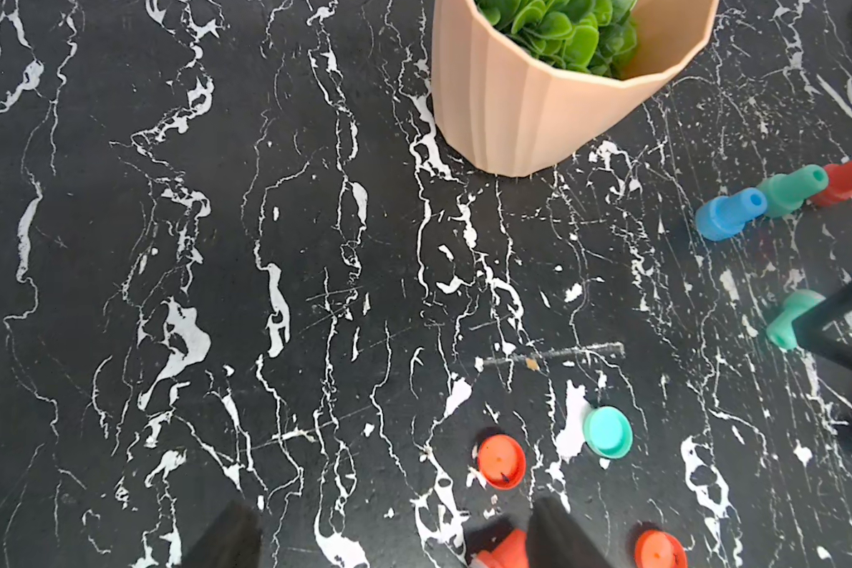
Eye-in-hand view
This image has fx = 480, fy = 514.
Q1. sideways offset the teal cap at <606, 423> vs gripper
A1. Should be 0.122 m right.

Q2. Is 0.082 m more than the distance from the fingertips to the red cap at <501, 459>?
A2. no

Q3. fingertips to the teal cap at <606, 423>, forward component along the approach axis only?
A3. It's 0.146 m.

